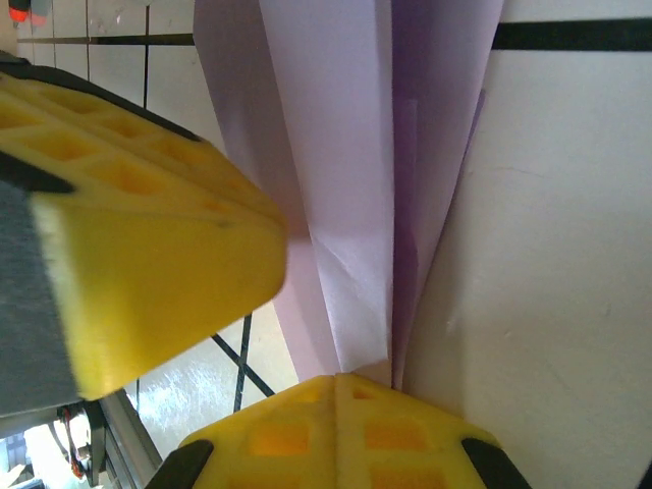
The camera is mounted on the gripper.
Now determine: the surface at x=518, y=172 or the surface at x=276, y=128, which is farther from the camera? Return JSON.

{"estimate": "surface at x=276, y=128"}

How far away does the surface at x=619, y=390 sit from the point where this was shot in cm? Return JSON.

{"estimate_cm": 5.6}

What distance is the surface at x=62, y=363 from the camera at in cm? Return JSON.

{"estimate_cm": 6.2}

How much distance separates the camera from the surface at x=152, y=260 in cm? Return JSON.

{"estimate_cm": 6.2}

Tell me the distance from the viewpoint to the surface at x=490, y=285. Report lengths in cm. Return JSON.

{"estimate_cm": 6.9}

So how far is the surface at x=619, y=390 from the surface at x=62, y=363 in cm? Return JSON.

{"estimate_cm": 8.2}

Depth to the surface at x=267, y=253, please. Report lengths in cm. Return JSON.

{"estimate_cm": 7.5}

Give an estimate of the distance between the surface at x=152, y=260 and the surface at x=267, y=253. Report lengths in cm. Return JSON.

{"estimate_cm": 2.1}

